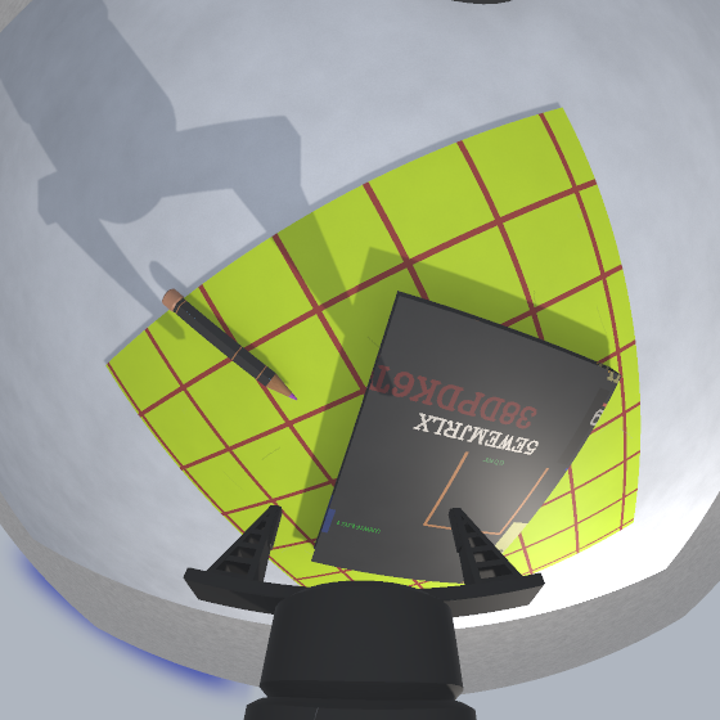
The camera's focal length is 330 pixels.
- Please report the distance between the lens and the book at (455,440). [centimetres] Reply in plain English.
- Judging by eye, the book at (455,440) is 16.1 cm from the camera.
- What is the distance between the camera and the spot at (603,459) in centimetres? Reply in plain English.
- Along the camera's viewing axis, the spot at (603,459) is 17.9 cm out.
- Tell me the distance from the camera to the pencil at (224,342). [centimetres] Reply in plain English.
- Along the camera's viewing axis, the pencil at (224,342) is 15.2 cm out.
- Length of the straight line joining the spot at (305,498) and the pencil at (224,342) in centimetres? Reply in plain English.
- The segment joining the spot at (305,498) and the pencil at (224,342) has a length of 11.2 cm.
- Can you see whether the spot at (561,216) or the spot at (444,448) is farther from the camera? Reply in plain English.
- Between the spot at (561,216) and the spot at (444,448), the more distant from the lens is the spot at (444,448).
- Which one is more distant from the lens: the spot at (219,499) or the spot at (221,292)? Reply in plain English.
- Of the spot at (219,499) and the spot at (221,292), the one farther from the camera is the spot at (219,499).
- Which is further into the scene, the spot at (305,498) or the spot at (502,153)? Reply in plain English.
- Seen from the camera, of the spot at (305,498) and the spot at (502,153) the further one is the spot at (305,498).
